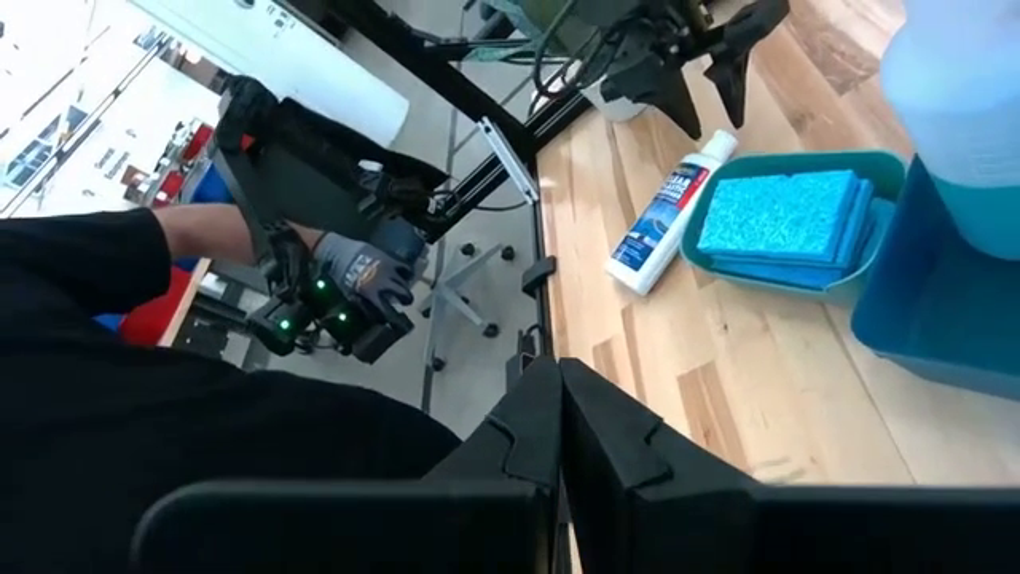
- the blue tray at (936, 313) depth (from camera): 33.3 cm
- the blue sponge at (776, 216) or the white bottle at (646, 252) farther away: the white bottle
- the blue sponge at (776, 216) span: 10.2 cm
